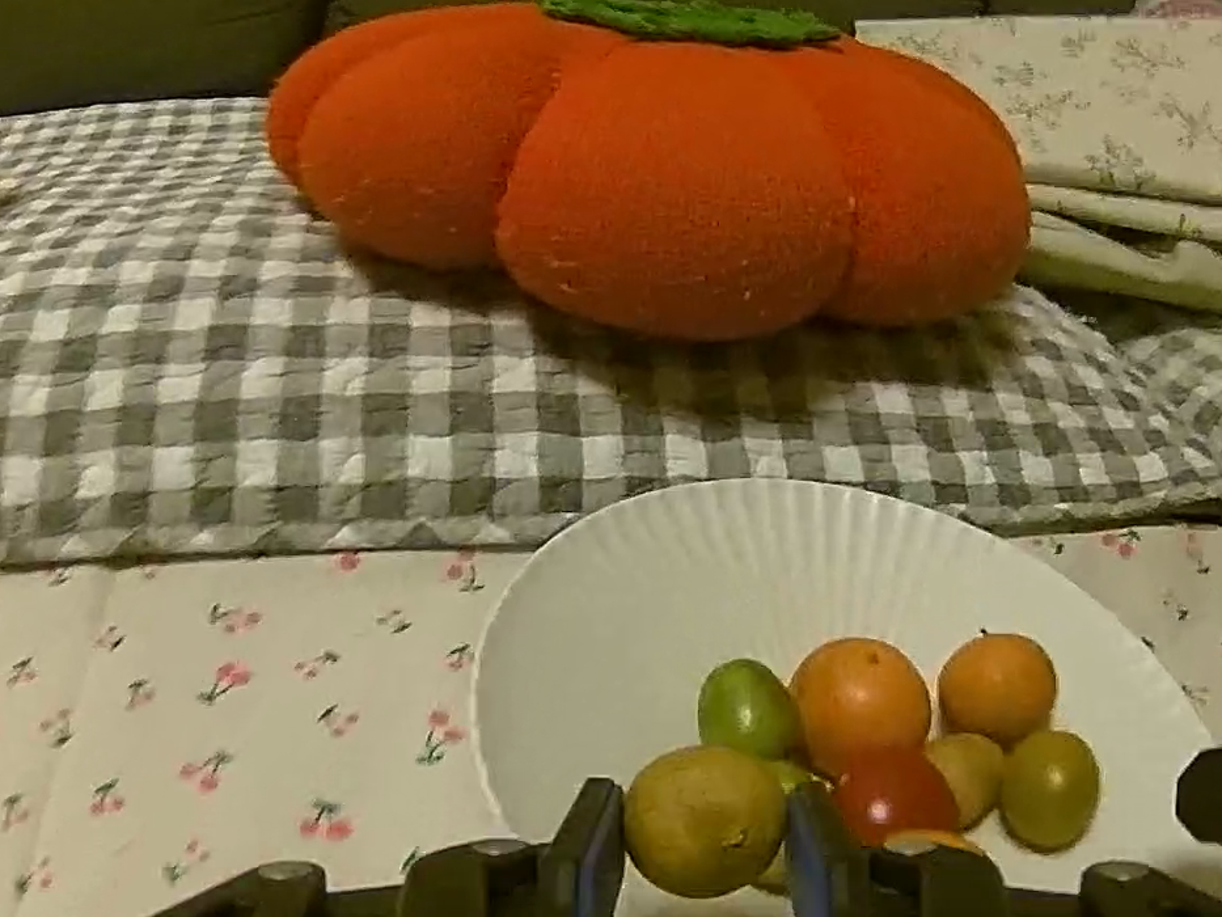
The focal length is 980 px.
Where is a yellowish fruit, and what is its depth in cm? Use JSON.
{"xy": [969, 760], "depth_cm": 26.0}
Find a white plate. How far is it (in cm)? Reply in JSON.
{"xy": [599, 642], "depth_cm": 26.9}
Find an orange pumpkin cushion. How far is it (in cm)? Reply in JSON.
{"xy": [664, 181], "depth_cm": 31.5}
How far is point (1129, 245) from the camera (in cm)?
55.8
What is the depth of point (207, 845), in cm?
22.9
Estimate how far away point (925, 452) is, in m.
0.386
